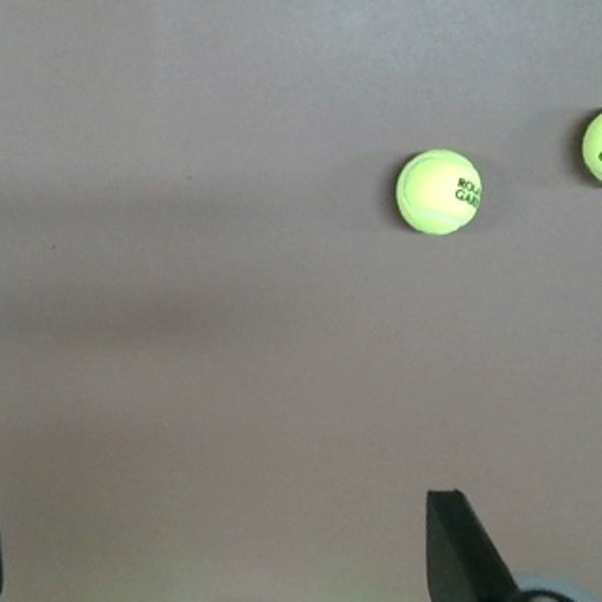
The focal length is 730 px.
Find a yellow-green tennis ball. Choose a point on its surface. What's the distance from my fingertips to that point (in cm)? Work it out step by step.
Where the fingertips would meet: pixel (213, 505), depth ≈ 16.4 cm
Yellow-green tennis ball: pixel (437, 190), depth ≈ 56.8 cm
Ahead = object depth - fingertip depth = 56.8 - 16.4 = 40.4 cm
Right of the fingertips ≈ 14.9 cm
Down from the fingertips ≈ -10.0 cm
Distance = √(ahead² + right² + down²) = √(40.4² + 14.9² + (-10.0)²) = 44.2 cm
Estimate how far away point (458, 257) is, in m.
0.639
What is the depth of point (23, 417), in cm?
68.5
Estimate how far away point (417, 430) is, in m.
0.674
